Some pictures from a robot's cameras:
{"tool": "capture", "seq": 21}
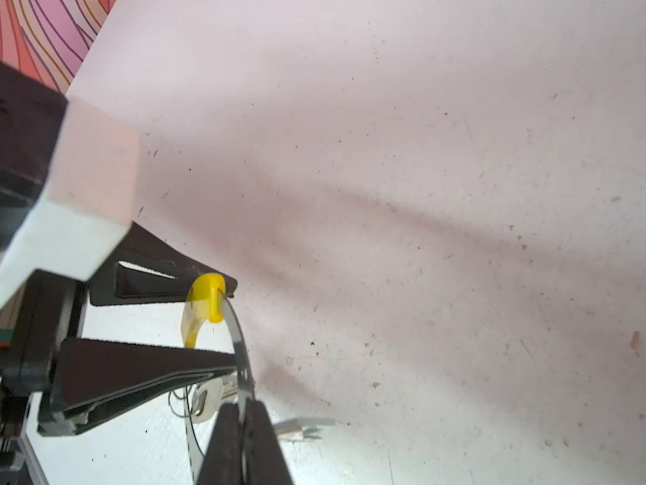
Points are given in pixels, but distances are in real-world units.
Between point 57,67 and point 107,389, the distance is 0.641 metres.
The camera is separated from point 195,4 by 0.431 metres.
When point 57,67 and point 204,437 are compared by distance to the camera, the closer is point 204,437.
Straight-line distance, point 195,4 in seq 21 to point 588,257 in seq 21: 0.459 metres.
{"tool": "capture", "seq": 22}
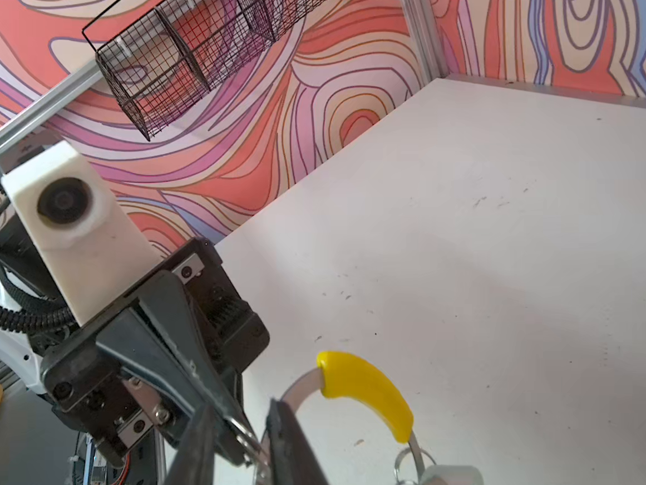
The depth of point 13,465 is 0.525 metres.
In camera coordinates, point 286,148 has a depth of 0.765 metres.
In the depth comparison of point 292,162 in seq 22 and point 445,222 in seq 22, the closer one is point 445,222 in seq 22.
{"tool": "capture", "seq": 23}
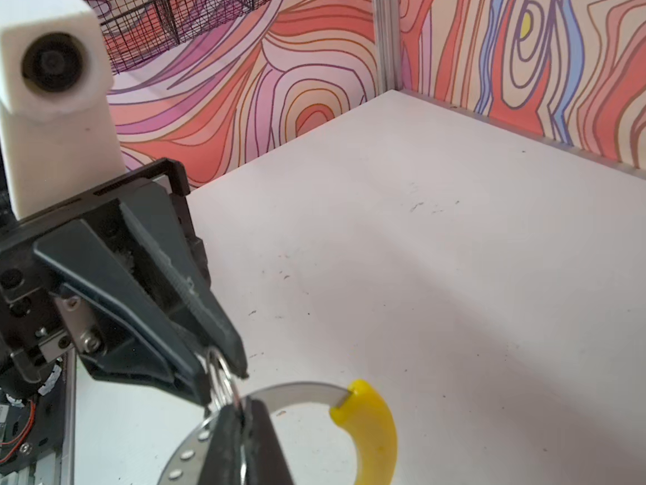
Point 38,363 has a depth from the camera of 0.148 metres.
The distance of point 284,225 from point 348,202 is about 0.101 metres.
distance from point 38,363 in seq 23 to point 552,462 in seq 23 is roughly 0.358 metres
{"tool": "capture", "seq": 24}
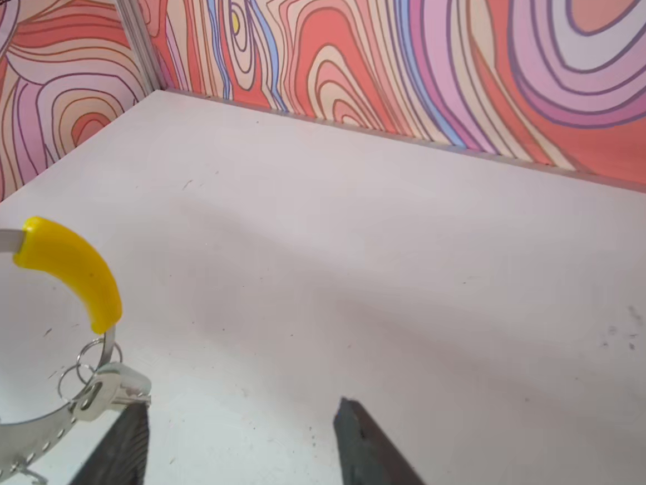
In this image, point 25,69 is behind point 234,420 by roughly 0.226 metres.
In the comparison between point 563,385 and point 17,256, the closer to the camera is point 17,256.
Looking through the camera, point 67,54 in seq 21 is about 0.537 metres away.
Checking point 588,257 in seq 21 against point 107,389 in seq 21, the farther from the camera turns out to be point 588,257 in seq 21.
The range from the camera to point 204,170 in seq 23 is 0.731 metres.
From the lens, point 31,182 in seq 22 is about 0.117 metres away.
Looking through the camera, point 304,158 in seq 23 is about 0.698 metres away.
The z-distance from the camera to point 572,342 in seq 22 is 0.390 metres.
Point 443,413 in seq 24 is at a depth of 0.334 metres.
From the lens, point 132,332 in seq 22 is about 0.149 metres away.
